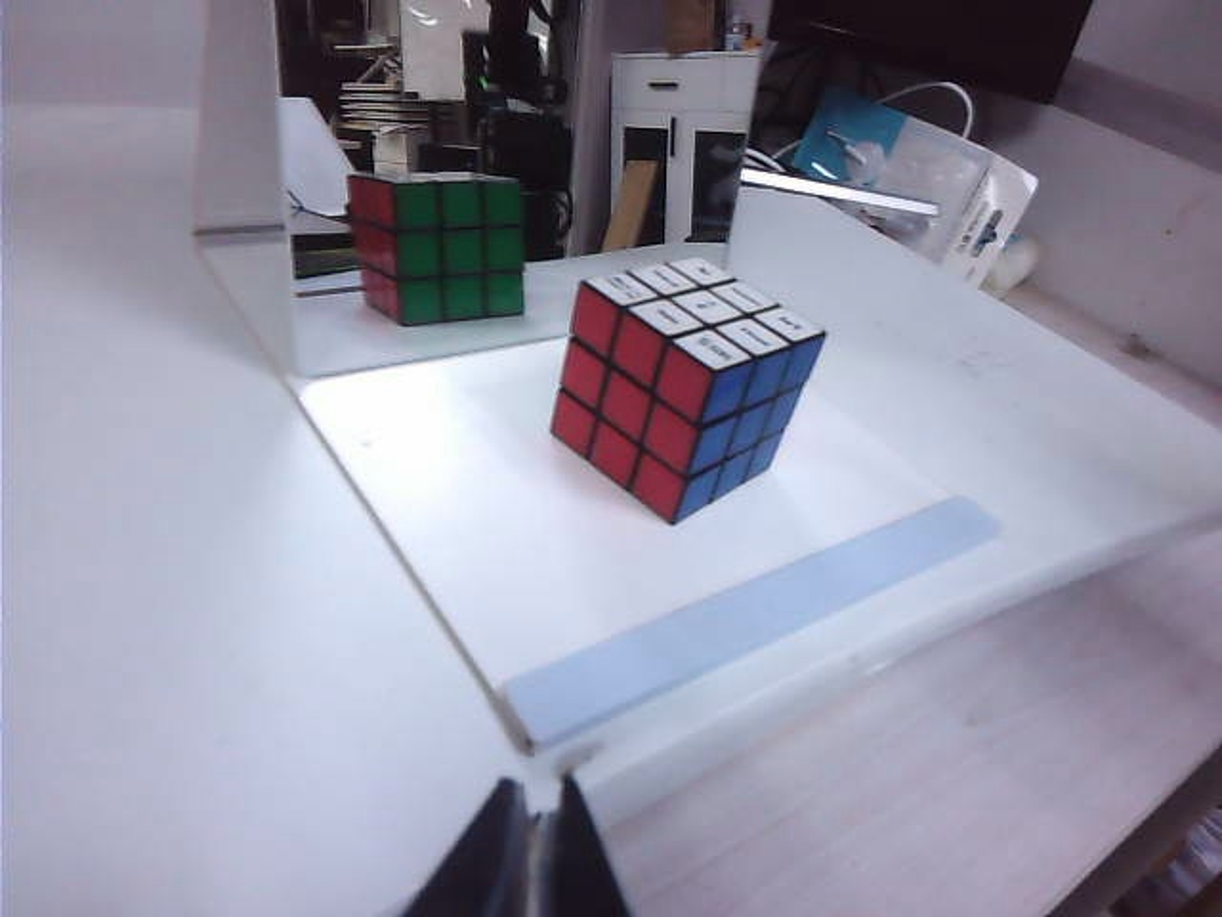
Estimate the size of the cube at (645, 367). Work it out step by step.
True size ≈ 8.1 cm
Endpoints: (571, 326), (779, 442)
Size in the image = √((779 − 571)² + (442 − 326)²) = 238 px
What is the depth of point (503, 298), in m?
0.357
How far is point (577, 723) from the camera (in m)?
0.201
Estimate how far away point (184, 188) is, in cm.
37.8
